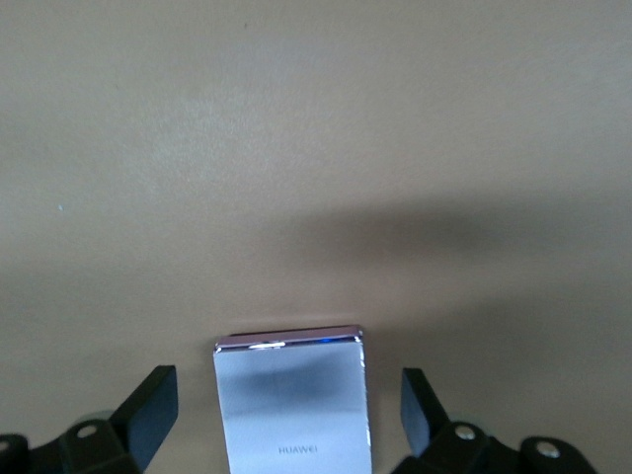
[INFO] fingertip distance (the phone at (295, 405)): 3.4 centimetres
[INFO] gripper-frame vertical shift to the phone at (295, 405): down 2.6 centimetres
